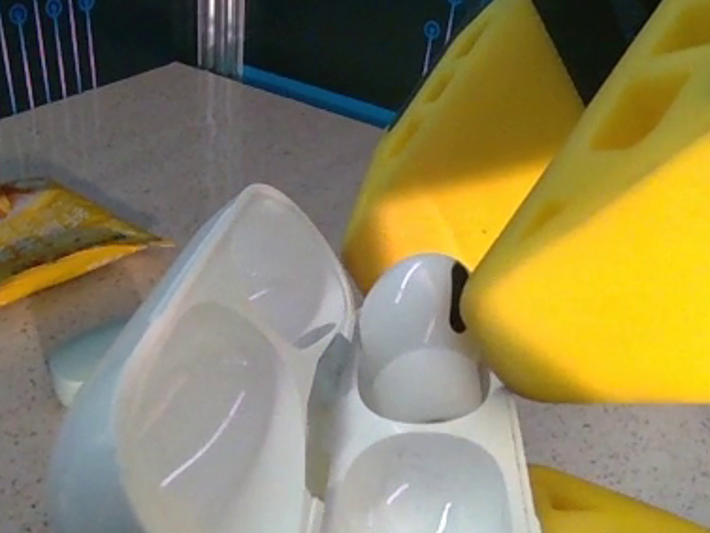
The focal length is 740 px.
Let me know whether pixel (541, 61) is farther from the camera than 4 inches. Reply YES or NO. Answer: YES.
From where this photo was taken, how far away is pixel (32, 194)? Measure in inches. Answer: 20.3 inches.
I need the actual distance from pixel (32, 194) to pixel (38, 451), not the on-screen one. Measure in inches. Answer: 8.6 inches.
What depth would a depth sensor at the camera report for pixel (74, 306)? Measure in inches. Answer: 17.9 inches.
From where the camera is, is pixel (251, 177) the more distant one compared to pixel (400, 296)? Reply YES or NO. Answer: YES.
